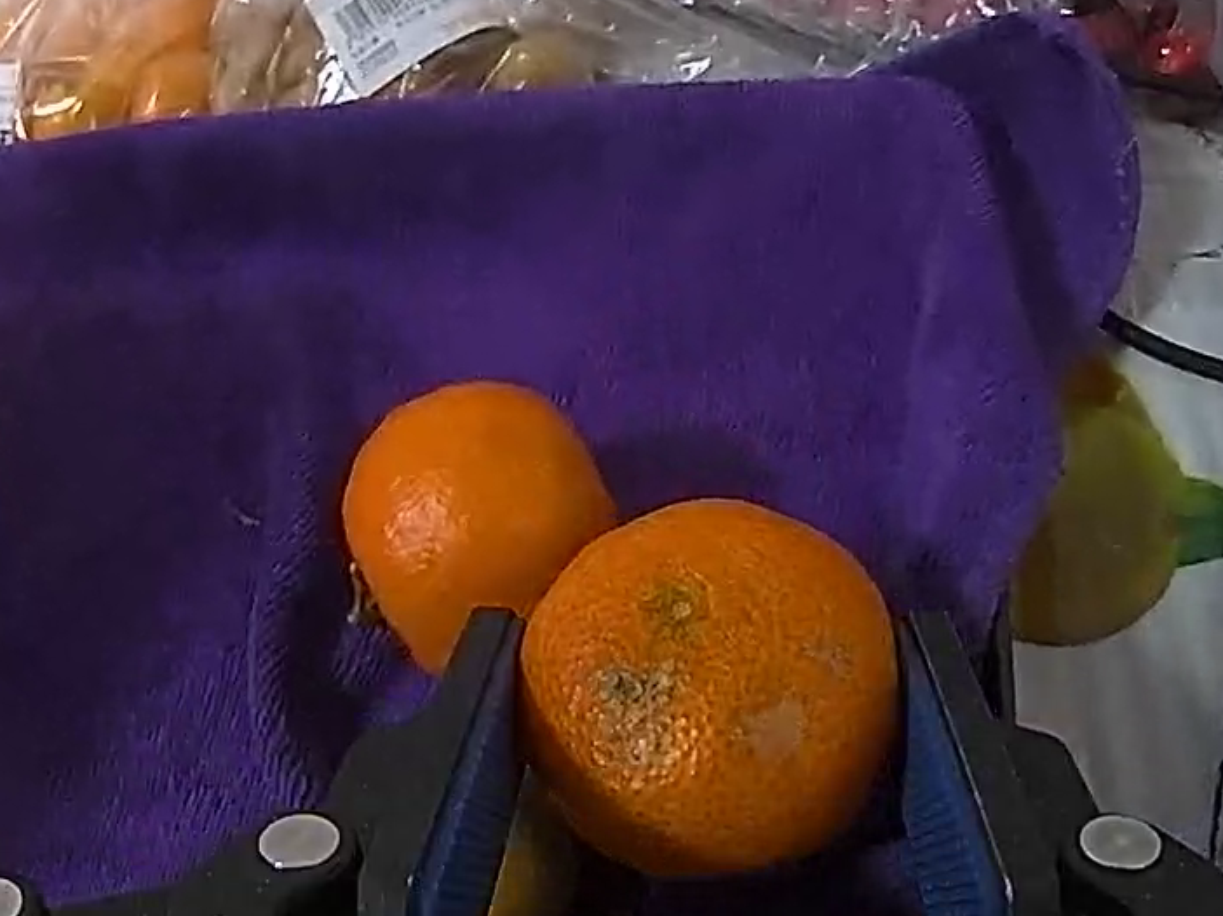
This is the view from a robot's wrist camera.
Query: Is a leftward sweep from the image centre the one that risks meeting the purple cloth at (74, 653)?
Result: yes
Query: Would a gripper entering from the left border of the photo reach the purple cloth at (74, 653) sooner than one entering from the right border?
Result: yes
